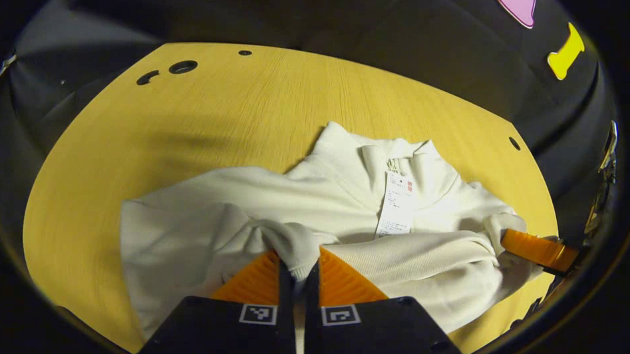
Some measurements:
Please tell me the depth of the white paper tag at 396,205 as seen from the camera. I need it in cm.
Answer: 20.4 centimeters from the camera.
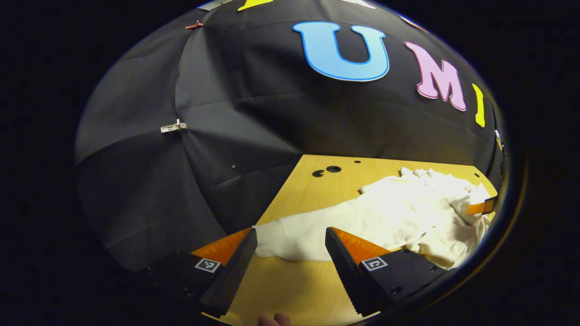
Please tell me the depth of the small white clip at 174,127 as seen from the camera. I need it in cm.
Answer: 36.3 centimeters from the camera.
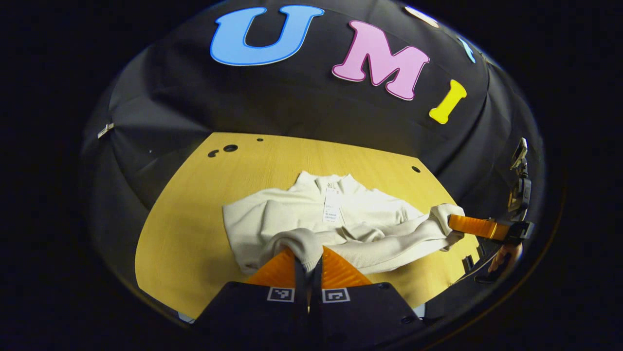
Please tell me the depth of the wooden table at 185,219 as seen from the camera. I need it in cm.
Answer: 27.6 centimeters from the camera.
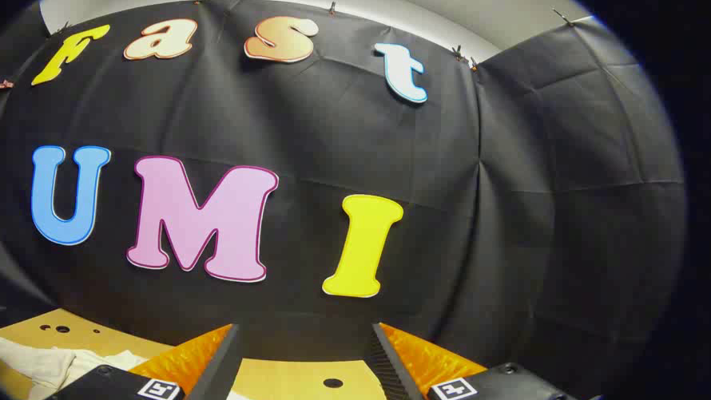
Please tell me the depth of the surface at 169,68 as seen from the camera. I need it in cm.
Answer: 50.7 centimeters from the camera.
